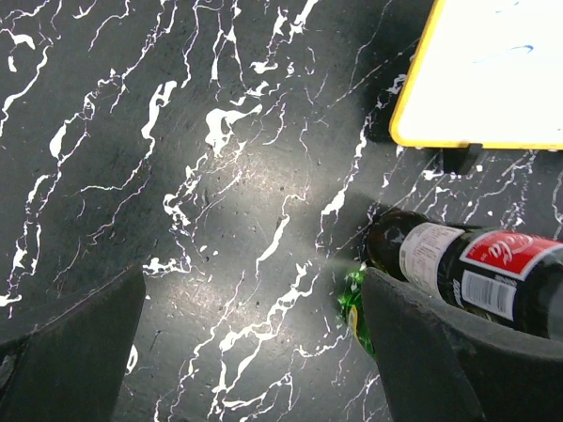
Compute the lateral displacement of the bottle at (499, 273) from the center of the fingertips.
right: 0.136 m

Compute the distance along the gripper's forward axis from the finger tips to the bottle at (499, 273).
0.030 m

